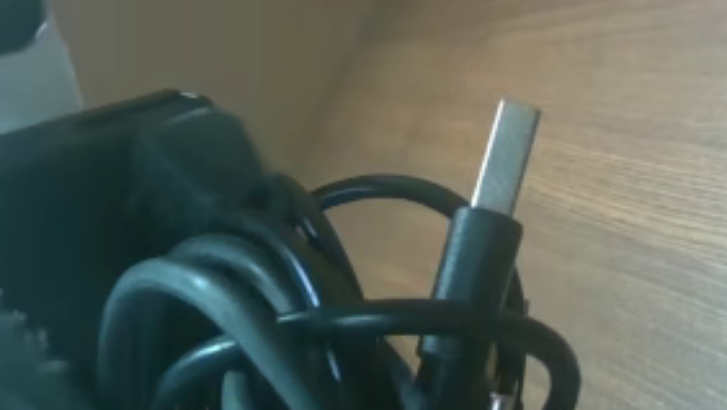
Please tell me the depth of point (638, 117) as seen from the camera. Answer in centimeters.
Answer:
Point (638, 117) sits about 42.8 cm away.
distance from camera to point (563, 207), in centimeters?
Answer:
I'd estimate 45.0 cm.
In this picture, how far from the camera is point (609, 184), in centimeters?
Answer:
Point (609, 184) sits about 42.2 cm away.
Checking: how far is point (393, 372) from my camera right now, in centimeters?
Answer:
It's about 8.4 cm away.
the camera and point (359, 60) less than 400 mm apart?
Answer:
no
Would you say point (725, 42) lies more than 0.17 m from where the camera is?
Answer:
yes
